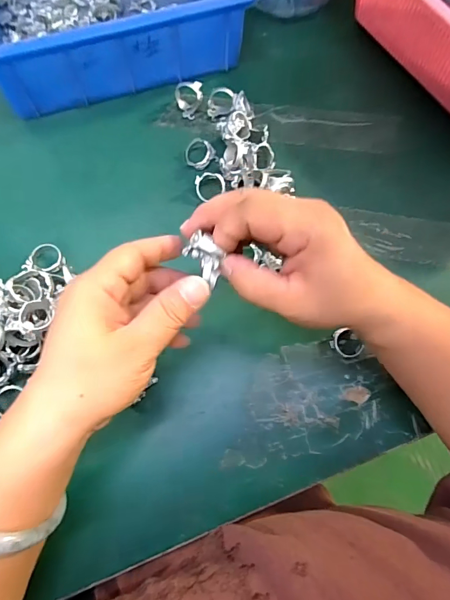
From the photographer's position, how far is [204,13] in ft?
1.108

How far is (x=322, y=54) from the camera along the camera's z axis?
1.347 ft

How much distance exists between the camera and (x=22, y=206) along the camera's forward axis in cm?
34.7

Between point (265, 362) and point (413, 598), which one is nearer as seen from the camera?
point (413, 598)

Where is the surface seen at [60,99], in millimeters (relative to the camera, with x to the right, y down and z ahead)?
(-153, -185, 361)

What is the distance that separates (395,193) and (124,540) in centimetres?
36.9

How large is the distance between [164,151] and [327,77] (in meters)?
0.184

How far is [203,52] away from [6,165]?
0.211 m

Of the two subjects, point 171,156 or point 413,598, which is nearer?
point 413,598

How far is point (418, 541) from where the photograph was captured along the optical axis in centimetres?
20.9

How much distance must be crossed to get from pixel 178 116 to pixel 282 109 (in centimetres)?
10.1

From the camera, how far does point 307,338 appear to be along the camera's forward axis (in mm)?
314

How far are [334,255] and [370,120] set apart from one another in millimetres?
241

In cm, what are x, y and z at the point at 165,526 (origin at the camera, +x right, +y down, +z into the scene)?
(-4.4, 16.8, 26.7)

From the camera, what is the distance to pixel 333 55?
1.341 ft

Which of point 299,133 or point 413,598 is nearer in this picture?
point 413,598

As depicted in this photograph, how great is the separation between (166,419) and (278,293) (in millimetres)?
143

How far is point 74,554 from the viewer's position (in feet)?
0.836

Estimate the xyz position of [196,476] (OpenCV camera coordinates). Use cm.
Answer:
(-2.2, 13.5, 27.7)

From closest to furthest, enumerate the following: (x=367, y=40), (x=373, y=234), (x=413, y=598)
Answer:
(x=413, y=598), (x=373, y=234), (x=367, y=40)

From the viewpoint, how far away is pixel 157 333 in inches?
7.69

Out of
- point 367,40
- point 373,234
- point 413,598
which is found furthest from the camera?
point 367,40

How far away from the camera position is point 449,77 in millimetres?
350
